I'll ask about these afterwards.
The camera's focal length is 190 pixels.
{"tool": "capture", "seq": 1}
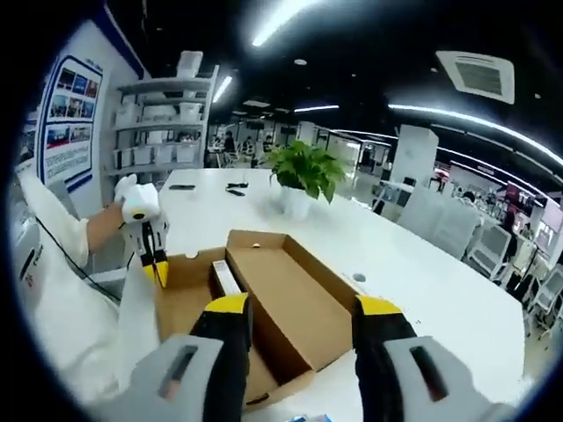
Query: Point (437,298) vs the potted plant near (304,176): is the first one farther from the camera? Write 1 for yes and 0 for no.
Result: 0
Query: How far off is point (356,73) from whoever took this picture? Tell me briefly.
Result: Point (356,73) is at a depth of 96.9 inches.
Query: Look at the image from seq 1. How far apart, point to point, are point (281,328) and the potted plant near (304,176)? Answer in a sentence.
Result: The estimated distance from the potted plant near (304,176) to point (281,328) is 23.7 inches.
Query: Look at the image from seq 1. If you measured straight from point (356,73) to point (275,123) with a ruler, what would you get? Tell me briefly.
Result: Straight-line distance, point (356,73) to point (275,123): 131.2 inches.
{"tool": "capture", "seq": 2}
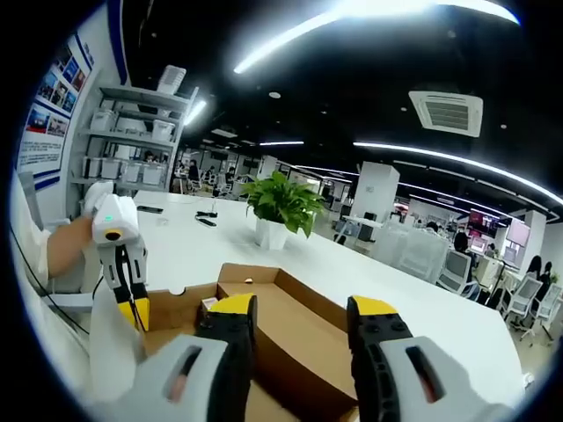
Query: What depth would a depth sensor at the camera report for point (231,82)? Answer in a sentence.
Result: Relative to the camera, point (231,82) sits at a depth of 100.9 inches.
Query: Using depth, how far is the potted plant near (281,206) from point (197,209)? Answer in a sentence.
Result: Taking depth into account, the potted plant near (281,206) and point (197,209) are 28.0 inches apart.
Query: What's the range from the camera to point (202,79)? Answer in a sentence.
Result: The distance between the camera and point (202,79) comes out to 95.6 inches.
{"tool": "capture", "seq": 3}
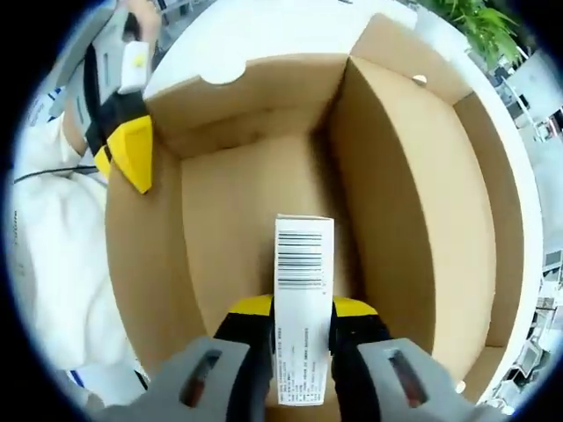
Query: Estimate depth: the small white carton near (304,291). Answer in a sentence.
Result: Relative to the camera, the small white carton near (304,291) sits at a depth of 3.2 inches.
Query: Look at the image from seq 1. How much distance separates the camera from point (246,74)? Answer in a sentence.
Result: Relative to the camera, point (246,74) sits at a depth of 124.0 inches.
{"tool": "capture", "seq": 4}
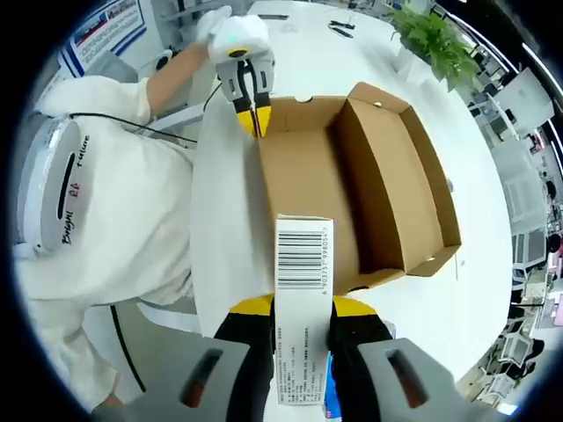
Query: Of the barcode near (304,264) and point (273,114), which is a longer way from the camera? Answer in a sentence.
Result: Comparing point (273,114) and the barcode near (304,264), the more distant object is point (273,114).
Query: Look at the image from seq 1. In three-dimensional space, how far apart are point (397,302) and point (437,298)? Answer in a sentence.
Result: The segment joining point (397,302) and point (437,298) has a length of 6.5 inches.
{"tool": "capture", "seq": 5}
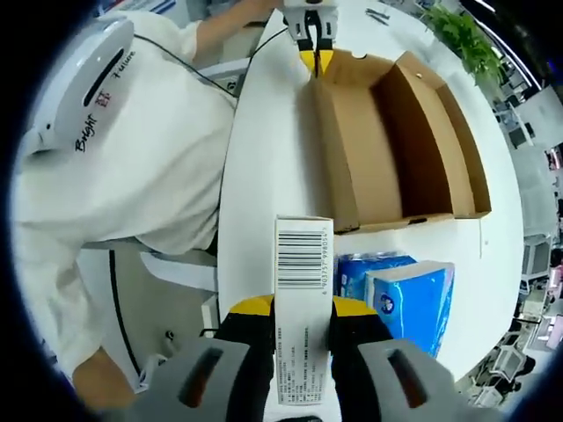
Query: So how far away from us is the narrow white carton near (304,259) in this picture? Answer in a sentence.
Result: The camera is separated from the narrow white carton near (304,259) by 3.3 inches.
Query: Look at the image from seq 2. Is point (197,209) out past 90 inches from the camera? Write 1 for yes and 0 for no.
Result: 0
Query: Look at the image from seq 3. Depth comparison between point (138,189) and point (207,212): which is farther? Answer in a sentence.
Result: As for point (138,189) and point (207,212), the farther away is point (207,212).
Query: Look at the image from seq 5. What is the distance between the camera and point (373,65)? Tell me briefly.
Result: The distance between the lens and point (373,65) is 9.1 inches.
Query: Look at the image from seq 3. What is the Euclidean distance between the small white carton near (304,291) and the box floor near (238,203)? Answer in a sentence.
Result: The distance of the small white carton near (304,291) from the box floor near (238,203) is about 3.9 inches.
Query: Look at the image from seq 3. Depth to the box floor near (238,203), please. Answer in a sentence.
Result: Along the camera's viewing axis, the box floor near (238,203) is 5.9 inches out.
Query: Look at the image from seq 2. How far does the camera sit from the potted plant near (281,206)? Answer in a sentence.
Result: Along the camera's viewing axis, the potted plant near (281,206) is 28.1 inches out.
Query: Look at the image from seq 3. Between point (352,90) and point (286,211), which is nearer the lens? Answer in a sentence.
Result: For point (286,211) versus point (352,90), closer to the camera is point (352,90).
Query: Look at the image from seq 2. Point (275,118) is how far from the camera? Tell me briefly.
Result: The depth of point (275,118) is 155.0 inches.
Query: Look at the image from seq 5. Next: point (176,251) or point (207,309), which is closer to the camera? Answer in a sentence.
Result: Of point (207,309) and point (176,251), the one nearer the lens is point (207,309).
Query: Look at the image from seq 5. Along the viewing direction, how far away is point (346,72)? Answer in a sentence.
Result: As far as I can tell, point (346,72) is 10.1 inches from the camera.
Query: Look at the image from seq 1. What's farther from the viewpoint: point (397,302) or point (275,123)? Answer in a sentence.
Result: When point (397,302) and point (275,123) are compared by camera distance, the farther is point (275,123).
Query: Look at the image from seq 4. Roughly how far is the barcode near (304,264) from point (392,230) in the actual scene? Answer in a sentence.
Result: The estimated distance from point (392,230) to the barcode near (304,264) is 7.4 inches.
